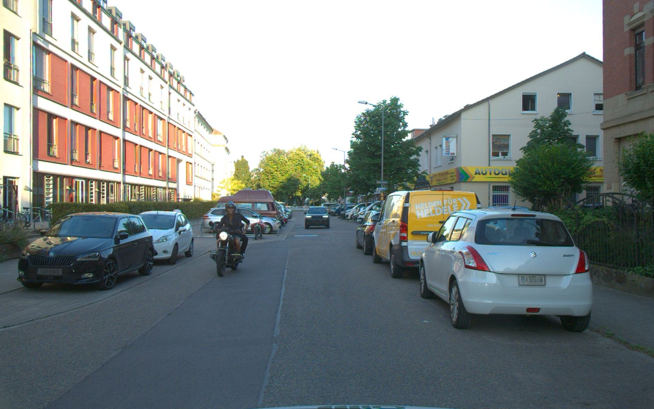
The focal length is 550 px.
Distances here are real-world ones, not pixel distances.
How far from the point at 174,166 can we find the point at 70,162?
2793 centimetres

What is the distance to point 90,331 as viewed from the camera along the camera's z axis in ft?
23.6

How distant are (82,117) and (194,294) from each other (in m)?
31.8

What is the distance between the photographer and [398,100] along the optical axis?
4338cm

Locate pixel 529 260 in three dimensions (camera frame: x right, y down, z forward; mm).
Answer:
(2361, 683, 6603)

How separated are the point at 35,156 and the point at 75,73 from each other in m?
8.05

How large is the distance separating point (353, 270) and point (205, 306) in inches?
209

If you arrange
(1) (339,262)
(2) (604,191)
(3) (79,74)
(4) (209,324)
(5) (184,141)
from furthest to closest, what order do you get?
(5) (184,141), (3) (79,74), (1) (339,262), (2) (604,191), (4) (209,324)

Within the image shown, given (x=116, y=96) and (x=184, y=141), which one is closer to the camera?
(x=116, y=96)

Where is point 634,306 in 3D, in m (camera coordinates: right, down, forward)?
(4.51, 1.50, 8.20)

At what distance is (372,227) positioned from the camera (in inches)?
698

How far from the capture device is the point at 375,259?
1524 centimetres

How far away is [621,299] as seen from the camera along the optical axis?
877 cm

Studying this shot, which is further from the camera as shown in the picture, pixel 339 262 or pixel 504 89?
pixel 504 89

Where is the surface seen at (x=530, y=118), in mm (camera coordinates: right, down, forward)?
(14372, -5714, 39896)

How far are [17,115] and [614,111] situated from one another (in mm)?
28876

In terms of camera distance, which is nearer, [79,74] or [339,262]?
[339,262]

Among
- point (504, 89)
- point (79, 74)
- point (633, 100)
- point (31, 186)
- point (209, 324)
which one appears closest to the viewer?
point (209, 324)

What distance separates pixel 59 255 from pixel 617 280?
33.6ft

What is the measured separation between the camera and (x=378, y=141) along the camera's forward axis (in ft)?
136

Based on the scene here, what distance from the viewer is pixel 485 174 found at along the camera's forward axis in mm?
39489

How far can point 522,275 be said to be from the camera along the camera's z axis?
6.58m

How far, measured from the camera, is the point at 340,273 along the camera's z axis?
1255cm
